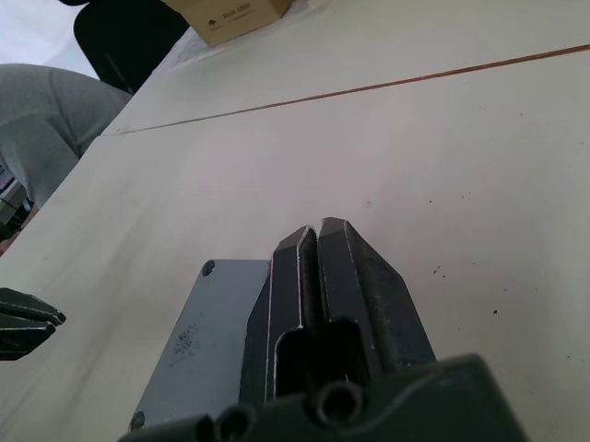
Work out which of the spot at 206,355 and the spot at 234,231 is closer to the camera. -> the spot at 206,355
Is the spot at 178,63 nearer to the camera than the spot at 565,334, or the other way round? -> the spot at 565,334
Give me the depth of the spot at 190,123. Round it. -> roughly 40 centimetres
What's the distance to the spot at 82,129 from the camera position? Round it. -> roughly 85 centimetres
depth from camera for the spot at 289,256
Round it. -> roughly 8 centimetres
